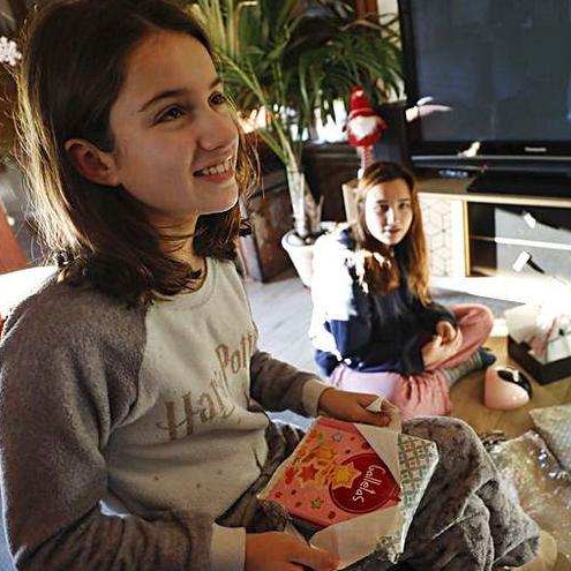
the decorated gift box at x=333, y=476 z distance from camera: 100.3 cm
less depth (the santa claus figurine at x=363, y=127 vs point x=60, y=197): point x=60, y=197
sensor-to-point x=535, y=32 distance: 206.9 cm
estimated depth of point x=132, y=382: 92.2 cm
